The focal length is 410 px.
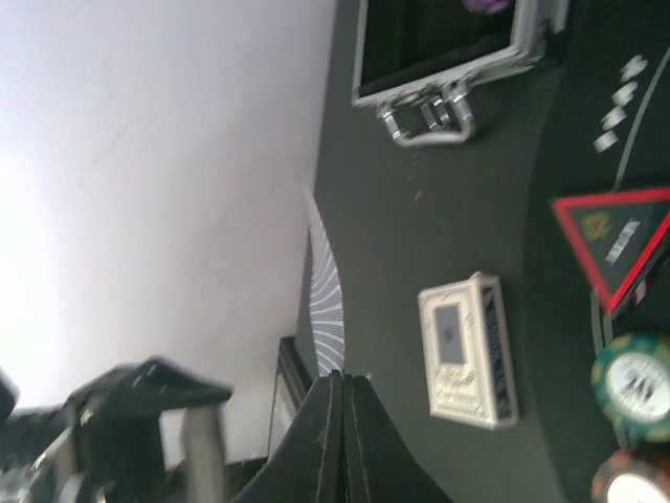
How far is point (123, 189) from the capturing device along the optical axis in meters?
0.583

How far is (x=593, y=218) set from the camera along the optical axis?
189 mm

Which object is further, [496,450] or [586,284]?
[496,450]

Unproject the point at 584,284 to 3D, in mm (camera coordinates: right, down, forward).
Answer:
(127, 16, 203)

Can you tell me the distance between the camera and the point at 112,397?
268 millimetres

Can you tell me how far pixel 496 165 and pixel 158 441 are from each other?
0.983 feet

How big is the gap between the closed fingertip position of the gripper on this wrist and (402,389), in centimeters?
29.2

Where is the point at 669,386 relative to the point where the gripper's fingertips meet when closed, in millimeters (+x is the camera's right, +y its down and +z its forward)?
(131, 19, 65)

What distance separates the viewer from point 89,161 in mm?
557

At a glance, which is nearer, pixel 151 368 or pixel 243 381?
pixel 151 368

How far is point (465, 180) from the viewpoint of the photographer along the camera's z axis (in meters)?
0.290

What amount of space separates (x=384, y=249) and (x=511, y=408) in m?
0.194

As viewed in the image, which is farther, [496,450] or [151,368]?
[151,368]

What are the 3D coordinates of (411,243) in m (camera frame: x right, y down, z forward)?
(0.070, -0.008, 0.355)

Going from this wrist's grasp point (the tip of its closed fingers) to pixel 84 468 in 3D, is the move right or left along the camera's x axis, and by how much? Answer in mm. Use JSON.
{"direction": "left", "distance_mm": 165}

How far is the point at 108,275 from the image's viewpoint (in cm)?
61.7

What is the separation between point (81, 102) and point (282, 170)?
285 mm

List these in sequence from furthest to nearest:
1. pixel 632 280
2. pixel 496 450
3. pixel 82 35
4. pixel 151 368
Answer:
pixel 82 35, pixel 151 368, pixel 496 450, pixel 632 280

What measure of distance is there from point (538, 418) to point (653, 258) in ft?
0.363

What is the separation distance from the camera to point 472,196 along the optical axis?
0.929ft

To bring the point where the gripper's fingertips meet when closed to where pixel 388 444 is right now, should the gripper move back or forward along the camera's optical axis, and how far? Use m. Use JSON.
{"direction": "back", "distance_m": 0.035}

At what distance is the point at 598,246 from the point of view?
187 millimetres

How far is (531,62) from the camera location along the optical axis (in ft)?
0.729

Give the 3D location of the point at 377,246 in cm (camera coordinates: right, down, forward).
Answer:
(4.7, -0.6, 41.6)

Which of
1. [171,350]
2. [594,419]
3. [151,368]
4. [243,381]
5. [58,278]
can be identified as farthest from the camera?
[243,381]

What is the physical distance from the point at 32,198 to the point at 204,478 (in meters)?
0.494

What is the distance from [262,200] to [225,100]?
0.521 ft
